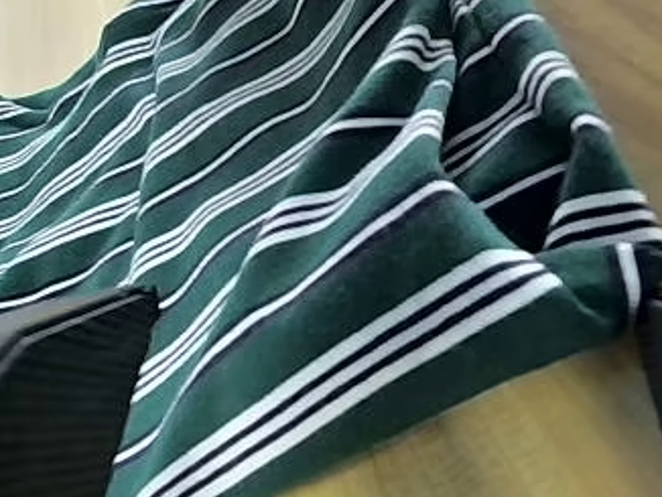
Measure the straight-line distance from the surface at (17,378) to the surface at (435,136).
7.5 cm
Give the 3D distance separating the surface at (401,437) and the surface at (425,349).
1.9 cm
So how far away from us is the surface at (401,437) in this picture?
10.6 cm
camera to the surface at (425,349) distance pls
9.7 cm
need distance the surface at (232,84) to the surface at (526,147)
10.9 cm
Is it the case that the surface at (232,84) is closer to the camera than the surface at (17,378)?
nope
